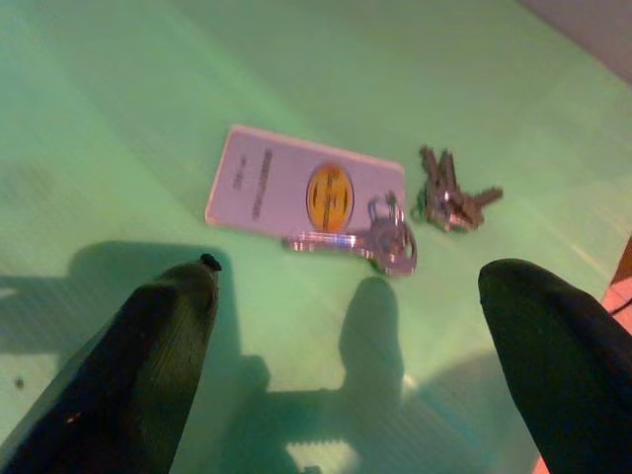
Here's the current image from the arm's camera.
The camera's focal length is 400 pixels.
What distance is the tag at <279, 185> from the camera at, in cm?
18.2cm
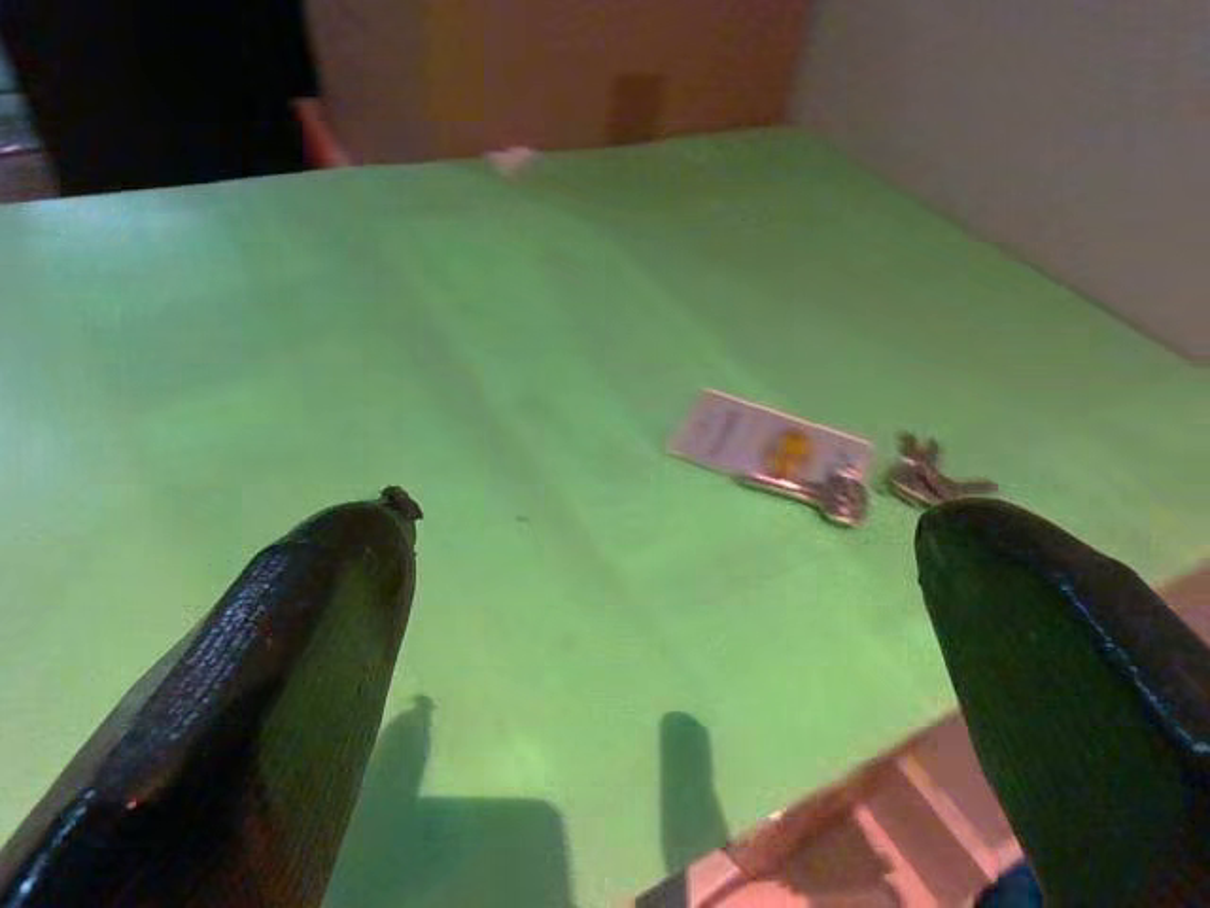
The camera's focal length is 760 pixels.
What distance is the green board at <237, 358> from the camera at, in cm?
37.6cm
